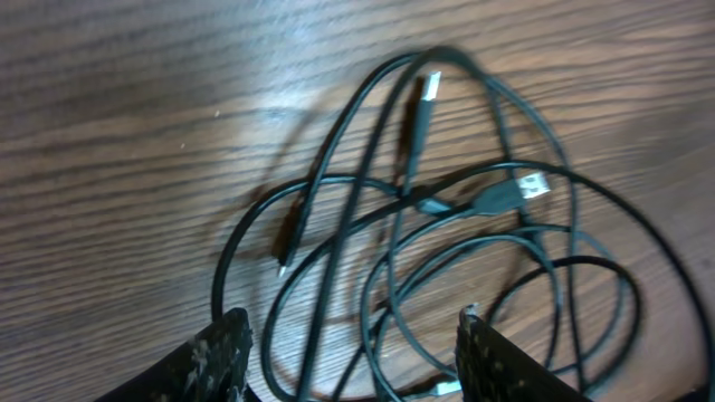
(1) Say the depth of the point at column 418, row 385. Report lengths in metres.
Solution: Maybe 0.238 metres.
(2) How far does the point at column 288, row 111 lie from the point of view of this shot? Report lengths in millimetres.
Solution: The depth is 160 millimetres.
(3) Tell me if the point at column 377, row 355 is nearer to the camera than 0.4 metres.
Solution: yes
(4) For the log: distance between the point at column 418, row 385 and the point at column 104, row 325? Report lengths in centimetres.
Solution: It comes to 18.4 centimetres.
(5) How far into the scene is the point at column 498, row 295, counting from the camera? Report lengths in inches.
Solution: I'd say 9.4 inches.
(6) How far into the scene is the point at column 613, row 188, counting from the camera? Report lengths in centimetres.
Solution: The depth is 24.8 centimetres.
